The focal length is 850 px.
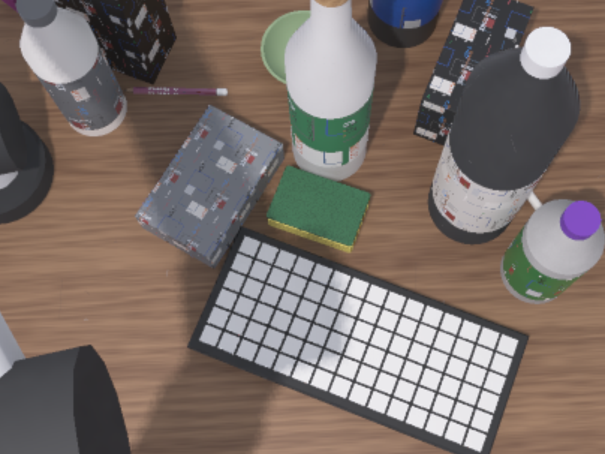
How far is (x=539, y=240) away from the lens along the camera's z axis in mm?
713

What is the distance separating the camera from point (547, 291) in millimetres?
773

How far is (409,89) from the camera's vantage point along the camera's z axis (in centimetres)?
89.8

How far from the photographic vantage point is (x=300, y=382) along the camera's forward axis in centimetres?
79.2

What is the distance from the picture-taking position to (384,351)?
79.9cm

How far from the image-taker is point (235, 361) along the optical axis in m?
0.800

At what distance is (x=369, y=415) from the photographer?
0.781m

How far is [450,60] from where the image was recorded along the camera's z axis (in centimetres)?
81.6

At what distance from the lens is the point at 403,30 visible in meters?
0.879
